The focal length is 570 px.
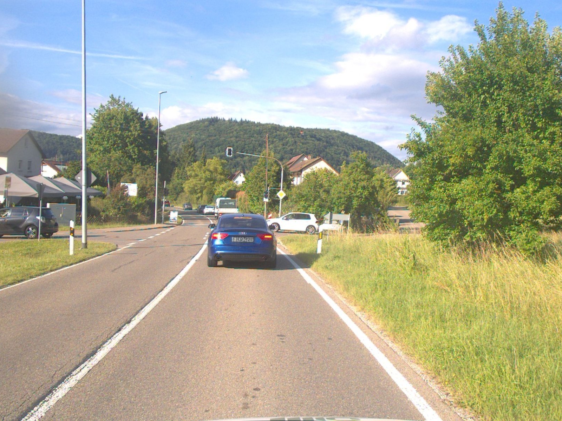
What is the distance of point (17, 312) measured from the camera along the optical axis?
8273mm

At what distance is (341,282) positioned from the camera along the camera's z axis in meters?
11.3

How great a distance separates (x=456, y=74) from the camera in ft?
52.3

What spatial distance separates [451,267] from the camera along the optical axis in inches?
468

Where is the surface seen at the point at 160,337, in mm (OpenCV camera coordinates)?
(-1406, 1414, 6630)

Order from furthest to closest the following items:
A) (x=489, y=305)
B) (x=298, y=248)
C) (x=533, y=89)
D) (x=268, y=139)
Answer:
(x=268, y=139) → (x=298, y=248) → (x=533, y=89) → (x=489, y=305)

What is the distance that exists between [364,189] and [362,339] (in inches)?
1550

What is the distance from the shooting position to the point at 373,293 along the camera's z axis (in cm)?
964

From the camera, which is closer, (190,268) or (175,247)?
(190,268)

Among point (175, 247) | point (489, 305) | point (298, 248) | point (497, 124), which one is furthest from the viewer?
point (175, 247)

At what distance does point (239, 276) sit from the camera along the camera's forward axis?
500 inches

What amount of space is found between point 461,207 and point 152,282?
7.78 m

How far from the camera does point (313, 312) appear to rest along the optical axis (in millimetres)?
8600

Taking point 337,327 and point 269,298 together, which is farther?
point 269,298

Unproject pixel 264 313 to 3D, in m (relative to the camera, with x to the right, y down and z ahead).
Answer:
(-0.25, 1.47, 8.51)

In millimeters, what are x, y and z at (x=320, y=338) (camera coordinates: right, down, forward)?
(475, 1458, 6808)

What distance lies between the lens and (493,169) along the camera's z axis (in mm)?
13854

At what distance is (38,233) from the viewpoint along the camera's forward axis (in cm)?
2944

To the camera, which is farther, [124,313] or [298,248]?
[298,248]

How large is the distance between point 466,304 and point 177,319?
4.14 metres

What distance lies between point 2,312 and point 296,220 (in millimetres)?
32892

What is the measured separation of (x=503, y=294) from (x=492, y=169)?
696 centimetres

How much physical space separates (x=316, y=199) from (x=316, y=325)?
39.1 m
